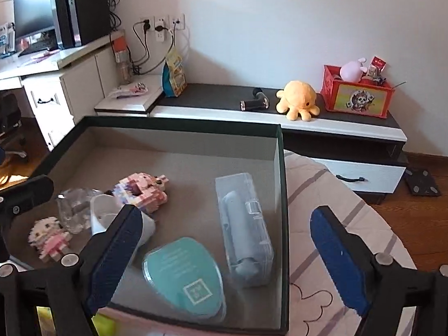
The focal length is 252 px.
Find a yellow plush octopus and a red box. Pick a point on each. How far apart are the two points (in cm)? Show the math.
Yellow plush octopus: pixel (296, 101), depth ≈ 101.8 cm
Red box: pixel (360, 95), depth ≈ 102.6 cm
Difference in the image plane ≈ 32.9 cm
Depth difference = 102.6 − 101.8 = 0.8 cm
Total distance = √(difference in the image plane² + depth difference²) = √(32.9² + 0.8²) = 32.9 cm
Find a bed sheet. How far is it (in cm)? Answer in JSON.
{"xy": [332, 333], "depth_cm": 14.8}
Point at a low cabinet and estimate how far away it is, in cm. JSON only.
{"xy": [213, 95], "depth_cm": 122.6}
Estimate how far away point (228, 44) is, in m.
1.214
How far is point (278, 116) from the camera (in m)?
1.048
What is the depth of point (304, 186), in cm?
28.9
